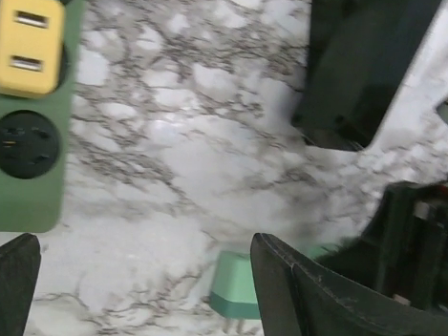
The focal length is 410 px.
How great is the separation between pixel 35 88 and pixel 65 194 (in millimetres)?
100

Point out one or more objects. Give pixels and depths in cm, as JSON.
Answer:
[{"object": "green power strip", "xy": [20, 181], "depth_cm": 21.0}, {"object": "yellow plug", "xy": [28, 42], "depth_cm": 16.4}]

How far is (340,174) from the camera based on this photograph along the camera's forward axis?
1.262ft

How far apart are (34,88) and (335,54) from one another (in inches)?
8.45

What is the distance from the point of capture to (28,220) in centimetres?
21.4

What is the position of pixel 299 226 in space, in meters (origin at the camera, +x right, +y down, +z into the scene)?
(0.063, 0.051, 0.365)

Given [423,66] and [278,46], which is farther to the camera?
[423,66]

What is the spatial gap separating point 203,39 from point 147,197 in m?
0.12

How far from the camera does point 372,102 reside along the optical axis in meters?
0.28

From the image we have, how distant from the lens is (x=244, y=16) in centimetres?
31.2

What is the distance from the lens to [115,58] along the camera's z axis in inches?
10.29

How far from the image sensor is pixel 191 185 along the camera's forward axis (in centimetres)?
30.2

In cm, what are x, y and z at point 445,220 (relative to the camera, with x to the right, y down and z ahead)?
(12.3, 3.0, 24.9)

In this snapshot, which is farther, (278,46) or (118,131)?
(278,46)

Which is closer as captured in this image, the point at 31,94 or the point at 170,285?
the point at 31,94

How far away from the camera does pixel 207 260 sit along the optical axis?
0.32m

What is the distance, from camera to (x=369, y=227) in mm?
274

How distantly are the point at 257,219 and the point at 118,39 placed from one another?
17.3 cm
